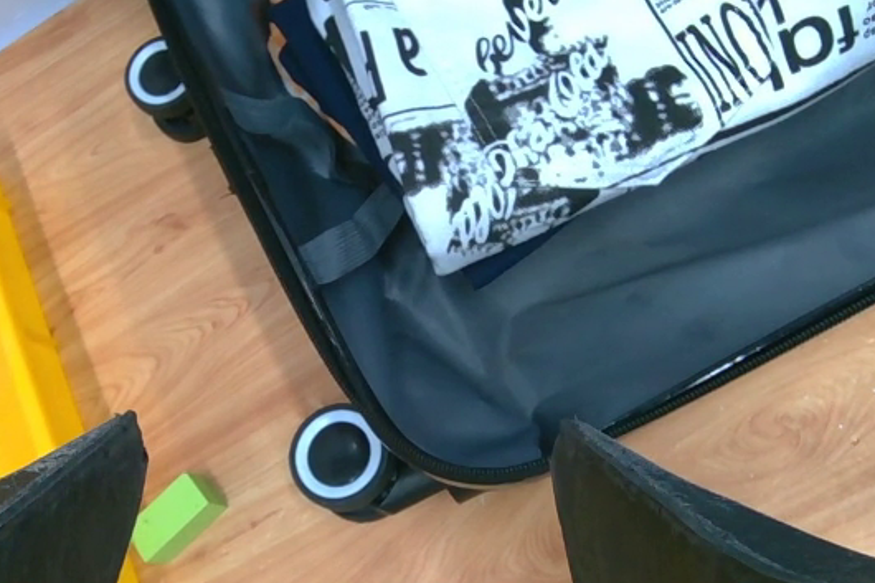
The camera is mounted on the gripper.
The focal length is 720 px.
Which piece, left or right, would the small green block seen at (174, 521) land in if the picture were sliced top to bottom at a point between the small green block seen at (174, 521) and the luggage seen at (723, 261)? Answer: left
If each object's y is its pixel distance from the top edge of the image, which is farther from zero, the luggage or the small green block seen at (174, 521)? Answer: the small green block
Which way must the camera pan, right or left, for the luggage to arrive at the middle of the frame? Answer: right
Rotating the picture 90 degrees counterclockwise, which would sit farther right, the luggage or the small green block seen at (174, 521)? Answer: the small green block
